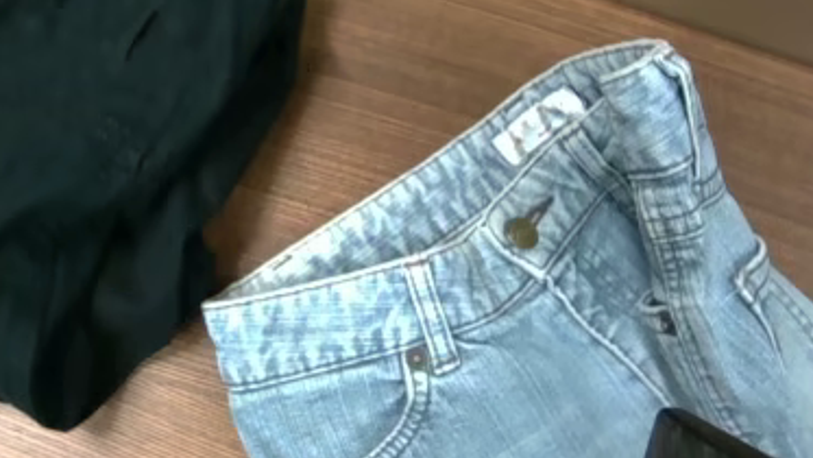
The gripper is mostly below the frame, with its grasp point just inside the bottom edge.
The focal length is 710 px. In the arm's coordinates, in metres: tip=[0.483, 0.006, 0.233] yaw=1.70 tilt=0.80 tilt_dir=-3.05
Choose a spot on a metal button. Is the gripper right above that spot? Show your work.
Metal button: at (522, 234)
Where the gripper would land: (278, 447)
Error right in the image ~ 0.115 m
Error up in the image ~ 0.098 m
Image right, in the arm's axes = (cos(yaw), sin(yaw)) = (cos(1.70), sin(1.70)) = (-0.129, 0.992)
Image up, in the arm's axes = (-sin(yaw), cos(yaw)) = (-0.992, -0.129)
Move = error right * image right + error up * image up = 0.115 * (-0.129, 0.992) + 0.098 * (-0.992, -0.129) = (-0.112, 0.101) m
Target = tip + move = (0.483, 0.006) + (-0.112, 0.101) = (0.371, 0.107) m
Length of the move = sqrt((-0.112)**2 + 0.101**2) = 0.151 m
Lined up (within 0.02 m)? 0.151 >= 0.02, so no
